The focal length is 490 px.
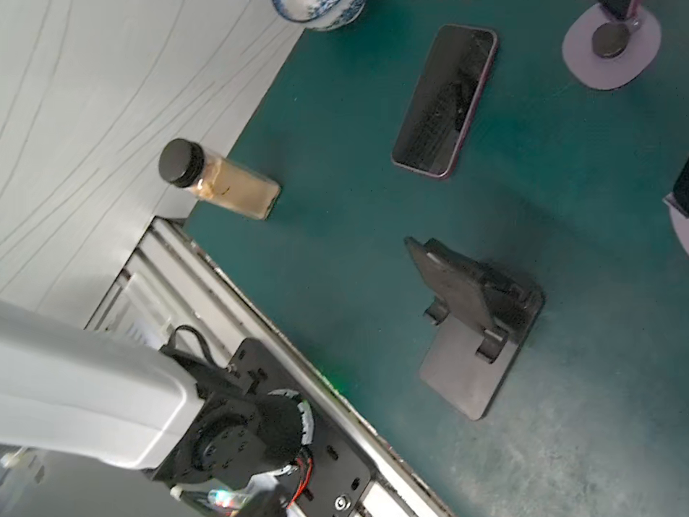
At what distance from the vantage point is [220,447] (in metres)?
0.391

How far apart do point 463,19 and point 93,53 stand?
0.368 meters

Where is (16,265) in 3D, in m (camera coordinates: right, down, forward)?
(-0.331, 0.005, 0.646)

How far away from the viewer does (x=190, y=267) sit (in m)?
0.650

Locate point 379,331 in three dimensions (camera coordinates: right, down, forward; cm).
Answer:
(3.8, 6.4, 47.4)

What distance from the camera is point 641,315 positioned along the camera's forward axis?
332 millimetres

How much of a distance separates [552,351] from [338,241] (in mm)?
247

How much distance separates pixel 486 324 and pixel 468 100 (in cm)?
22.7

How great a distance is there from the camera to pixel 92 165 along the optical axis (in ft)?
2.057

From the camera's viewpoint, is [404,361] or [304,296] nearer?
[404,361]

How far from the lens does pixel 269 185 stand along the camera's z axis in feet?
1.901

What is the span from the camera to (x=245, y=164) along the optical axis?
25.08 inches

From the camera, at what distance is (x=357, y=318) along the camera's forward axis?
492 mm

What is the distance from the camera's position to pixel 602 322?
0.349 metres

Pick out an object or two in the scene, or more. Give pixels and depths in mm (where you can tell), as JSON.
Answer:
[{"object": "empty black folding stand", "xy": [476, 330]}, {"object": "black cap", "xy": [182, 163], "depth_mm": 512}]

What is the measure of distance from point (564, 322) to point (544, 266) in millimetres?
48

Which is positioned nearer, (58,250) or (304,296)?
(304,296)

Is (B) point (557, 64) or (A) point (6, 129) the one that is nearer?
(B) point (557, 64)
